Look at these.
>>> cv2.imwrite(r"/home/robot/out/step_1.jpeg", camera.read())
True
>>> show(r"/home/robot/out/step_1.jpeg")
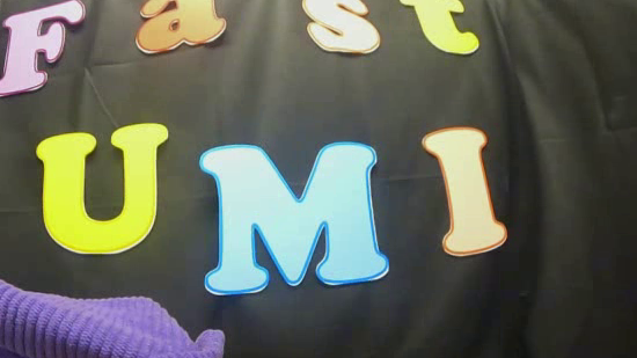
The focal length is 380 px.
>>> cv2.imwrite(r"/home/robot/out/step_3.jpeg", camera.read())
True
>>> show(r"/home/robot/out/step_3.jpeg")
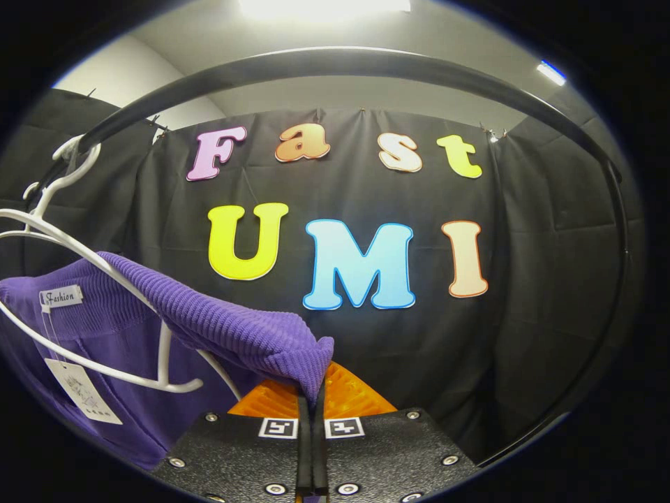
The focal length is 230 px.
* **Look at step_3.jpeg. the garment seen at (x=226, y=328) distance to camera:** 9.0 cm.
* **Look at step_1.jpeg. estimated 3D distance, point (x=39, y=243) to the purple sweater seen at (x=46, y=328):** 76.1 cm.
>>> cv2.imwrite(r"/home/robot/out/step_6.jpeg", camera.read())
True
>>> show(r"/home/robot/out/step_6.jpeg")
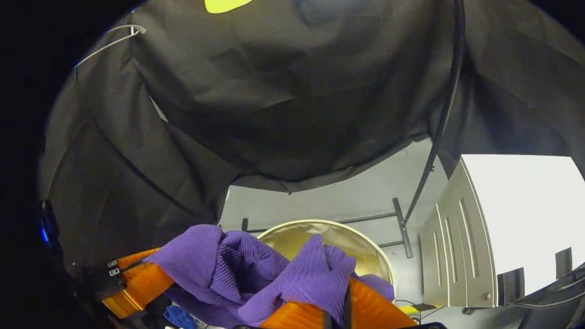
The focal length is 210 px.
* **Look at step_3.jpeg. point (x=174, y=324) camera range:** 9.3 cm.
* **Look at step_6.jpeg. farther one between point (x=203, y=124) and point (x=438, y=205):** Point (x=203, y=124).
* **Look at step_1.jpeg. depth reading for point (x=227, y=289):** 63.4 cm.
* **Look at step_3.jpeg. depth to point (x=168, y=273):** 69.5 cm.
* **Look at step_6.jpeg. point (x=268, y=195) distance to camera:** 107.3 cm.
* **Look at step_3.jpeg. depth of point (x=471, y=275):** 67.8 cm.
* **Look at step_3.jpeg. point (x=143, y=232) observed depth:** 70.2 cm.
